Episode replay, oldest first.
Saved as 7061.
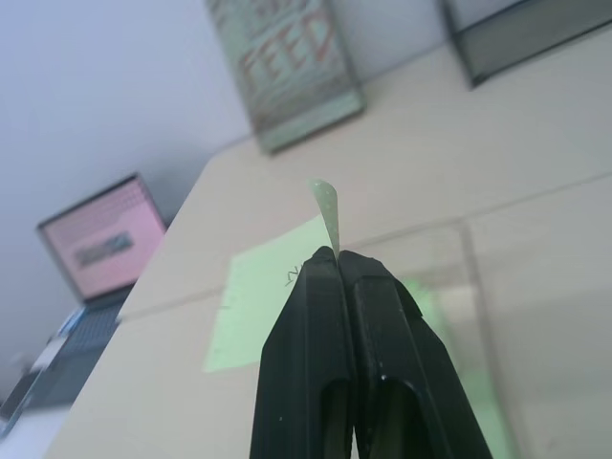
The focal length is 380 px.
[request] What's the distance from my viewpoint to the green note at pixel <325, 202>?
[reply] 4.7 inches
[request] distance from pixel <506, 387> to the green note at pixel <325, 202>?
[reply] 5.9 inches
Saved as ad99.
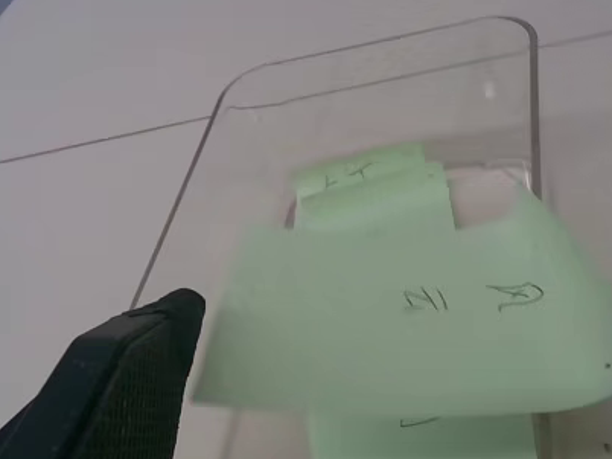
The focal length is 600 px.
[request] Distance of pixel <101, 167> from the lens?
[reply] 12.7 inches
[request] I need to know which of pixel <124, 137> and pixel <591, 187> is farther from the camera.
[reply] pixel <124, 137>
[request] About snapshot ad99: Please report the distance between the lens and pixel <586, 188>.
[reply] 7.6 inches
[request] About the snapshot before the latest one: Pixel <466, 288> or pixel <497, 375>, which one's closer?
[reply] pixel <497, 375>
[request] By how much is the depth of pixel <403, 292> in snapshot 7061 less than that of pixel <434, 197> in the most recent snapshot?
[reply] 4.9 inches
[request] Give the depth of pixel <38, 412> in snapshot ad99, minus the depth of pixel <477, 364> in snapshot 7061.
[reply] -5.6 inches
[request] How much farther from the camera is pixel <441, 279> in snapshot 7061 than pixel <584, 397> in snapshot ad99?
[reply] 7.2 inches
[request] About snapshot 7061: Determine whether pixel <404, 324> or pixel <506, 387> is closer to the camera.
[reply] pixel <404, 324>
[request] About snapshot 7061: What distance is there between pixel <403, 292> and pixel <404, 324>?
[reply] 0.4 inches
